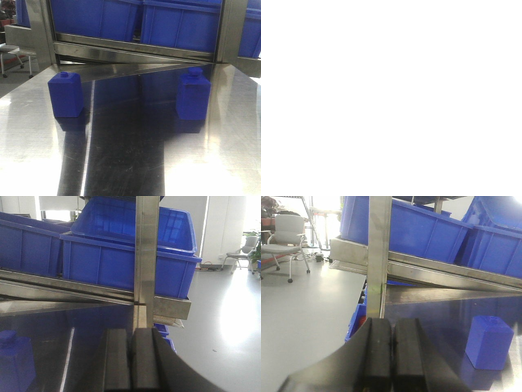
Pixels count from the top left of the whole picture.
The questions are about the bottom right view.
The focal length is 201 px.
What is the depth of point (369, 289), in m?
0.65
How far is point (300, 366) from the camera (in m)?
1.24
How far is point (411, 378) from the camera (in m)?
0.07
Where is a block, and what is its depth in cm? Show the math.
Pixel: (489, 342)
Endpoints: (483, 369), (495, 316)
Apparent size = √((495 − 483)² + (369 − 316)²) = 54 px
Real size ≈ 8.3 cm
Distance from the camera = focal length × real size / apparent size = 201 × 8.3 / 54 = 30.9 cm
